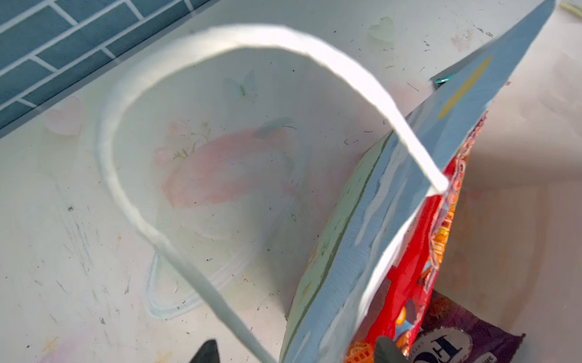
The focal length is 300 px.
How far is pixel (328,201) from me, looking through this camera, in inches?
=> 14.1 in.
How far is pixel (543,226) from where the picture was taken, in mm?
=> 208 mm.
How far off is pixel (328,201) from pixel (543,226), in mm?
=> 202 mm.
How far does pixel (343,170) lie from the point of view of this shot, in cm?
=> 36.1 cm.
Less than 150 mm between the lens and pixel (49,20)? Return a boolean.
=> False
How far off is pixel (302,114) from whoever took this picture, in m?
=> 0.371 m.
